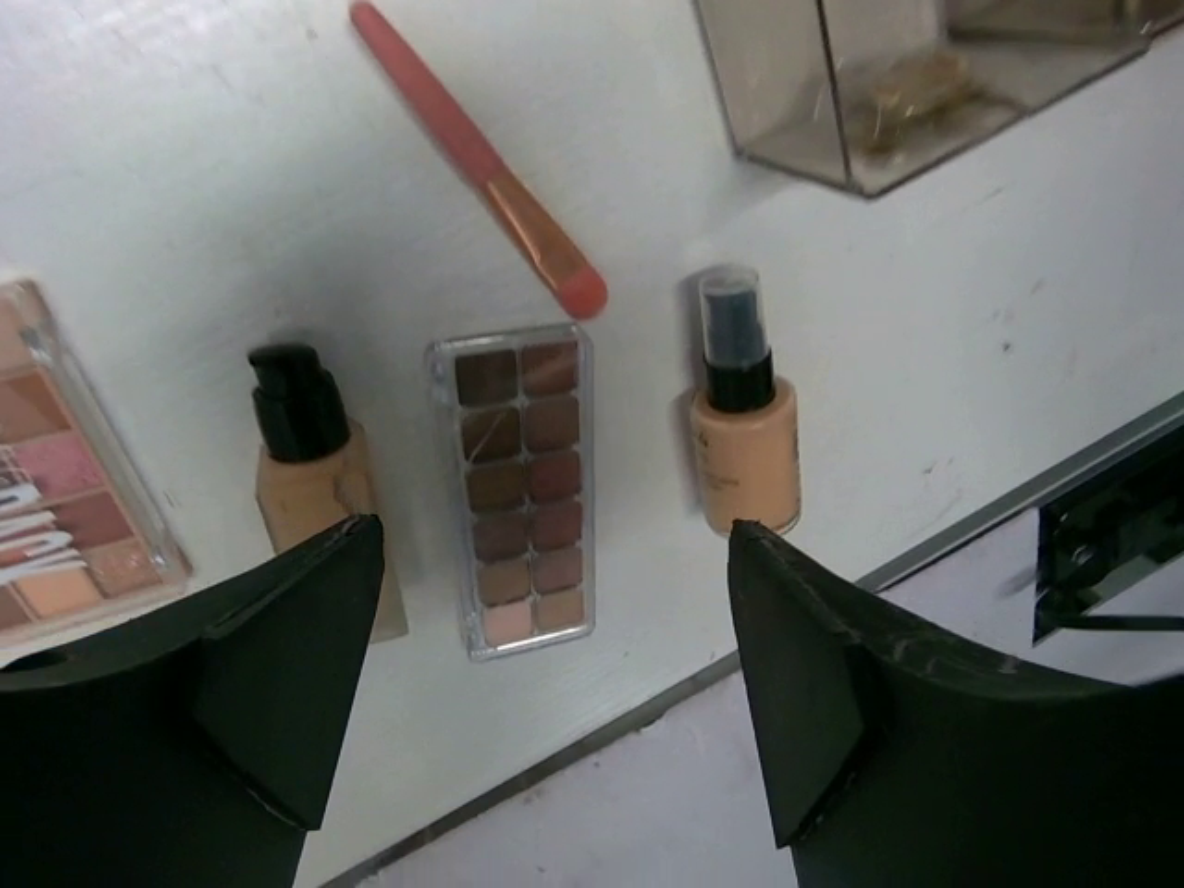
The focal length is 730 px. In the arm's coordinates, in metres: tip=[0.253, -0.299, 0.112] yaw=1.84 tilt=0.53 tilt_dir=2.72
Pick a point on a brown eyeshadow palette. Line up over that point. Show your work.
Brown eyeshadow palette: pixel (511, 389)
Spot straight below the gripper: (458, 371)
Gap right in the picture ≈ 0.017 m
Gap up in the picture ≈ -0.009 m
Picture right, in the arm's axes = (cos(yaw), sin(yaw)) = (cos(1.84), sin(1.84)) = (-0.266, 0.964)
Picture up, in the arm's axes = (-sin(yaw), cos(yaw)) = (-0.964, -0.266)
Move = gap right × picture right + gap up × picture up = 0.017 × (-0.266, 0.964) + (-0.009) × (-0.964, -0.266) = (0.004, 0.019) m
Target = tip + move = (0.253, -0.299) + (0.004, 0.019) = (0.257, -0.280) m
Length of the move = √(0.004² + 0.019²) = 0.019 m
Lined up before the move (within 0.02 m)? 0.019 < 0.02, so yes
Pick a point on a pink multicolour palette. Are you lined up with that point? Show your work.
Pink multicolour palette: pixel (87, 546)
Spot straight below the gripper: (458, 371)
Gap right in the picture ≈ -0.115 m
Gap up in the picture ≈ -0.041 m
Picture right, in the arm's axes = (cos(yaw), sin(yaw)) = (cos(1.84), sin(1.84)) = (-0.266, 0.964)
Picture up, in the arm's axes = (-sin(yaw), cos(yaw)) = (-0.964, -0.266)
Move = gap right × picture right + gap up × picture up = -0.115 × (-0.266, 0.964) + (-0.041) × (-0.964, -0.266) = (0.070, -0.100) m
Target = tip + move = (0.253, -0.299) + (0.070, -0.100) = (0.323, -0.399) m
Length of the move = √(0.070² + (-0.100)²) = 0.122 m
Lined up (within 0.02 m)? 0.122 ≥ 0.02, so no
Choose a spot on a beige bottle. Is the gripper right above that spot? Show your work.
Beige bottle: pixel (746, 407)
Spot straight below the gripper: (458, 371)
Gap right in the picture ≈ 0.091 m
Gap up in the picture ≈ -0.017 m
Picture right, in the arm's axes = (cos(yaw), sin(yaw)) = (cos(1.84), sin(1.84)) = (-0.266, 0.964)
Picture up, in the arm's axes = (-sin(yaw), cos(yaw)) = (-0.964, -0.266)
Move = gap right × picture right + gap up × picture up = 0.091 × (-0.266, 0.964) + (-0.017) × (-0.964, -0.266) = (-0.008, 0.092) m
Target = tip + move = (0.253, -0.299) + (-0.008, 0.092) = (0.245, -0.207) m
Length of the move = √((-0.008)² + 0.092²) = 0.092 m
Lined up (within 0.02 m)? 0.092 ≥ 0.02, so no
